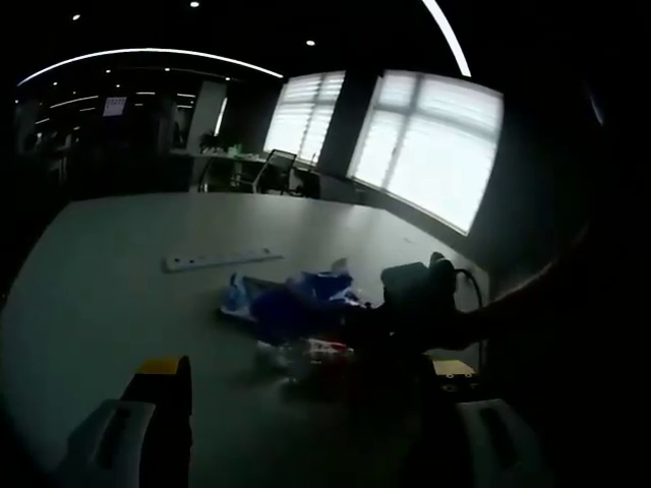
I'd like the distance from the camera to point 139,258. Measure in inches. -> 14.1 in.
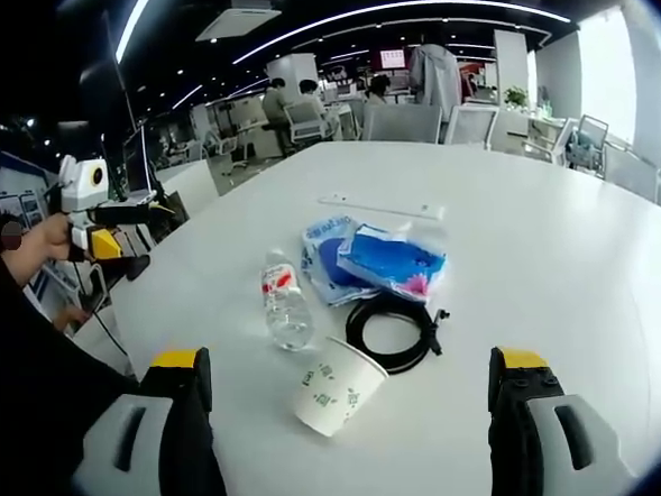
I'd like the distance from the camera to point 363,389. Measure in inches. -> 7.3 in.
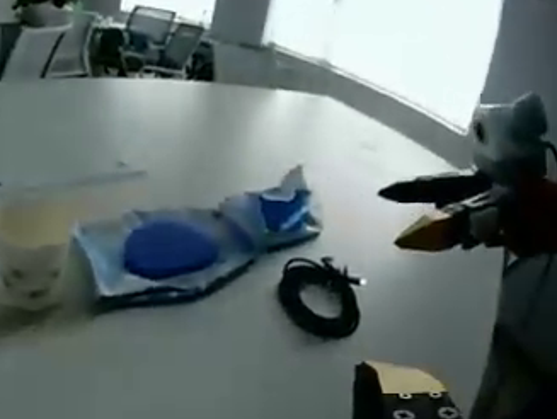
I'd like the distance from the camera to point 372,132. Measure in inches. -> 48.0 in.
